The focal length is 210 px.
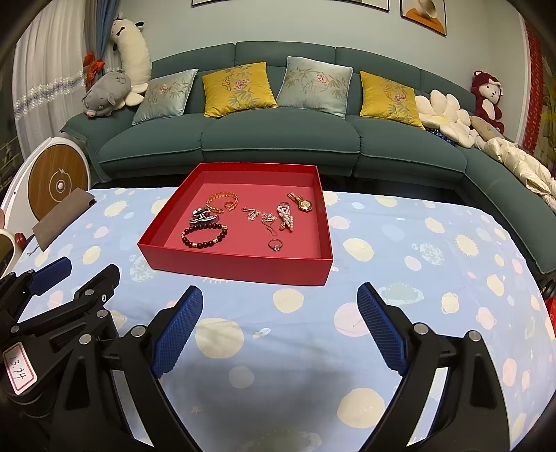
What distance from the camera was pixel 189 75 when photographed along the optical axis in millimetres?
1055

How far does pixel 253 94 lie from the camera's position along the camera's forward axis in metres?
1.041

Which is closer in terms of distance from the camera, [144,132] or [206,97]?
[144,132]

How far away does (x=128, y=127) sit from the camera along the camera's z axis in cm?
104.6

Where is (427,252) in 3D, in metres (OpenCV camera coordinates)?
(0.244, 0.045, 0.287)

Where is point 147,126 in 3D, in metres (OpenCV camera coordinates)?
(-0.736, -0.562, 0.949)

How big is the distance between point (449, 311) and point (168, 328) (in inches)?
12.39

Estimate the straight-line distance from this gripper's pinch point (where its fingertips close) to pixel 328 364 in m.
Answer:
0.121

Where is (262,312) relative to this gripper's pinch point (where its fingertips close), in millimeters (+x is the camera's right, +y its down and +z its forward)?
(-19, 59, 93)

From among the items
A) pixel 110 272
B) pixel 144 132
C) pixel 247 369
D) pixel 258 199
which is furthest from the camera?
pixel 144 132

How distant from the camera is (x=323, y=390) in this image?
0.504ft

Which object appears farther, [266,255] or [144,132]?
[144,132]

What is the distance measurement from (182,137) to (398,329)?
102.6 cm

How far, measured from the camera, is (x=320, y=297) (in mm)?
238

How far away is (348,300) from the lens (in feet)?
0.763

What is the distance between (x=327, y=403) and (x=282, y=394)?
4.4cm

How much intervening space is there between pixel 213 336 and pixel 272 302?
0.077 metres

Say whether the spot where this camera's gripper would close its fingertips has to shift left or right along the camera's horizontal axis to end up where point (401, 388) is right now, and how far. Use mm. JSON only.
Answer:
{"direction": "right", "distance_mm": 33}

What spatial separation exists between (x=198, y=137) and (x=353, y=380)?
98.2cm

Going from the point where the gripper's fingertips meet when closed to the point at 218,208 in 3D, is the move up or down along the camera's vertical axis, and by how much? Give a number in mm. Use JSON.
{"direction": "up", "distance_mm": 65}

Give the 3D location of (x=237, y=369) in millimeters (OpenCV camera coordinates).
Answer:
(-40, 139, 170)

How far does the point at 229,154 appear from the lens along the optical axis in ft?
2.841

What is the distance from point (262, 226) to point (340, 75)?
3.908ft

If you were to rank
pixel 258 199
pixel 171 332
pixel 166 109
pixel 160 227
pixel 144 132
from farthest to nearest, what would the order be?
pixel 166 109 > pixel 144 132 > pixel 258 199 > pixel 160 227 > pixel 171 332

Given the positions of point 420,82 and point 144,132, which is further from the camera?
point 420,82

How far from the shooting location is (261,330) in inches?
8.05

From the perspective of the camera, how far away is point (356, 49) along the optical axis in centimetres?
105.7
